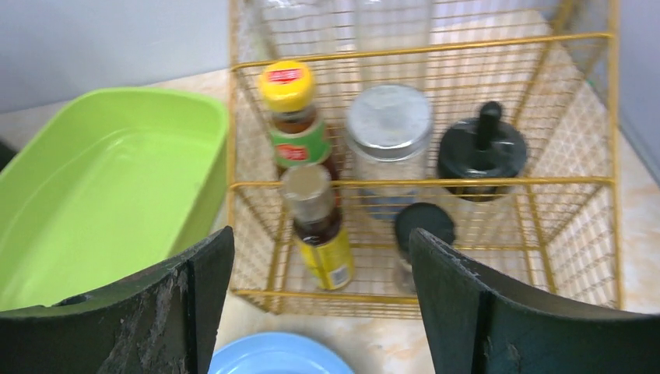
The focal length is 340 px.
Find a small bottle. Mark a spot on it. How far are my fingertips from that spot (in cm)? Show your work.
Where the fingertips would meet: at (321, 235), depth ≈ 14.9 cm
Small bottle: at (321, 235), depth ≈ 22.9 cm
Forward = object depth - fingertip depth = 22.9 - 14.9 = 8.0 cm
Right of the fingertips ≈ -0.2 cm
Down from the fingertips ≈ 1.1 cm
Distance = √(forward² + right² + down²) = √(8.0² + (-0.2)² + 1.1²) = 8.1 cm
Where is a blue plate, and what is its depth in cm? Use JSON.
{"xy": [268, 352], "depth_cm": 32.2}
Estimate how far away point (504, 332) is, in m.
0.070
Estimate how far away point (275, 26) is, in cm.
24.1
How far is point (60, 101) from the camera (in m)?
0.611
